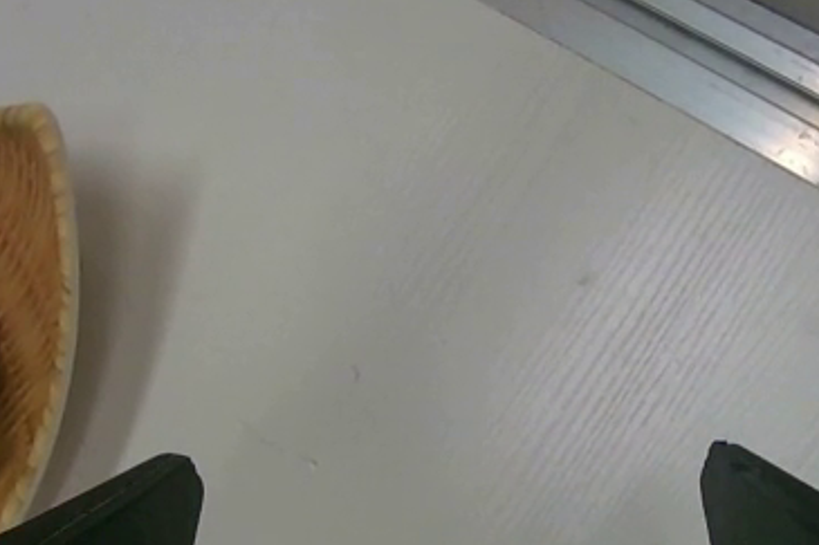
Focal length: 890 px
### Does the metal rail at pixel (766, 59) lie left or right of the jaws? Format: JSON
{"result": "right"}

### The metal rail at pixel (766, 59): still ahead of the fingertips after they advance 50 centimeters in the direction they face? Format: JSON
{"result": false}

